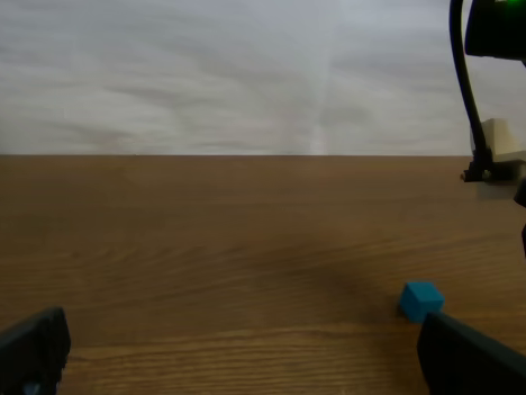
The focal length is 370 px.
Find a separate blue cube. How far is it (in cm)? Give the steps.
Position in the image: (423, 298)
Opposite edges: (401, 310), (437, 289)
Apparent span = √((437 − 401)² + (310 − 289)²) = 42 px
True span ≈ 3.8 cm
Depth = focal length × true span / apparent span = 370 × 3.8 / 42 = 33.5 cm
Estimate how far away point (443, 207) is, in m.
0.54
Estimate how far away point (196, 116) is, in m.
0.61
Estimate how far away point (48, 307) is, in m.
0.32
